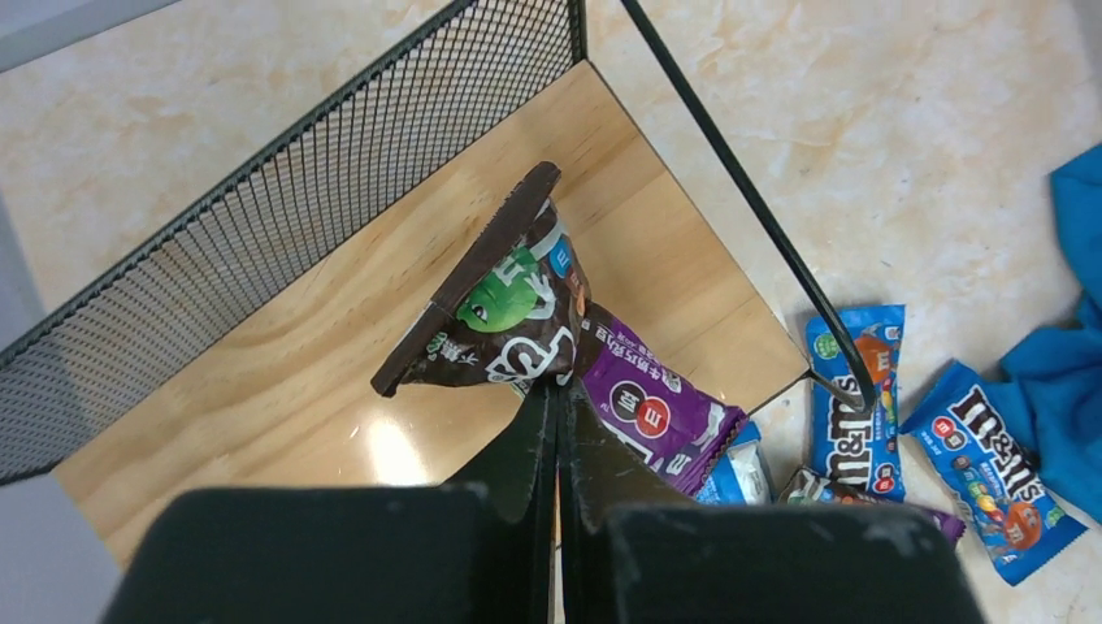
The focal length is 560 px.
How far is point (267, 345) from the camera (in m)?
0.230
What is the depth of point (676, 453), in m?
0.163
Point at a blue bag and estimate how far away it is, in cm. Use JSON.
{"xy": [1023, 525], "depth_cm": 35.9}
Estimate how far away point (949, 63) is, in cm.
36.8
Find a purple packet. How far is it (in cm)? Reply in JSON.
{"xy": [808, 488], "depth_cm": 35.7}
